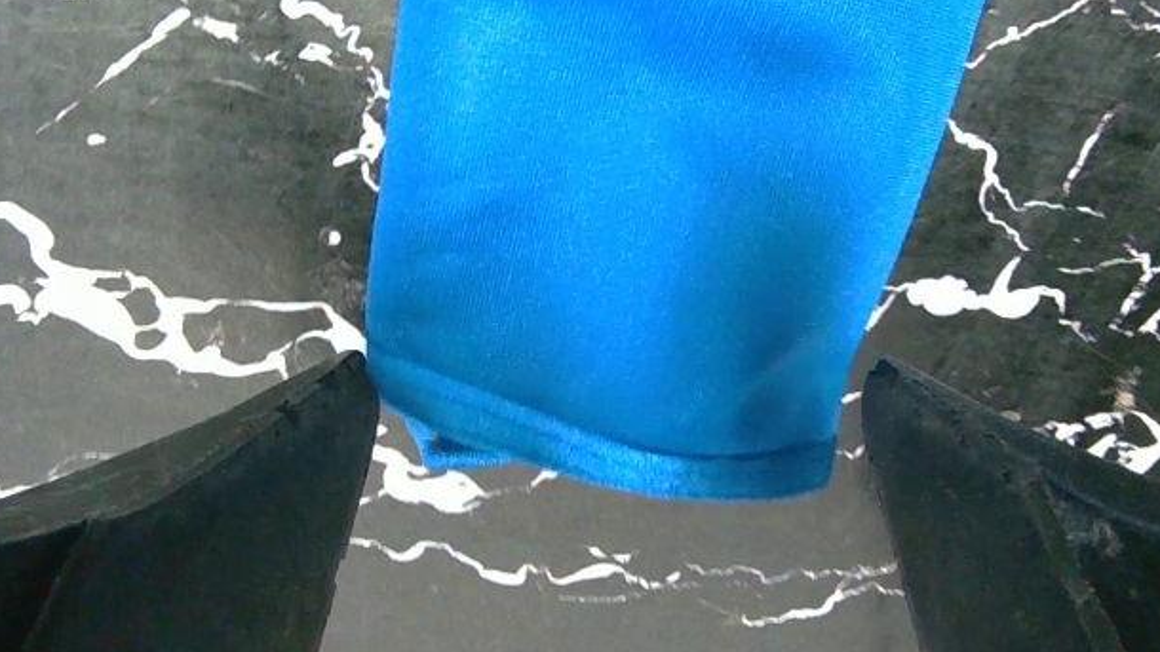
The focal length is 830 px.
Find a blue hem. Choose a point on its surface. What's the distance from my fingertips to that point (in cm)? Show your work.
Where the fingertips would meet: pixel (616, 368), depth ≈ 14.9 cm
Blue hem: pixel (474, 428), depth ≈ 13.0 cm
Forward = object depth - fingertip depth = 13.0 - 14.9 = -1.9 cm
Right of the fingertips ≈ -2.2 cm
Down from the fingertips ≈ 0.7 cm
Straight-line distance = sqrt(forward^2 + right^2 + down^2) = sqrt((-1.9)^2 + (-2.2)^2 + 0.7^2) = 3.0 cm
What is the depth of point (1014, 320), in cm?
17.1
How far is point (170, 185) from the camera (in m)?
0.137
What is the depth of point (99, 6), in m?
0.124
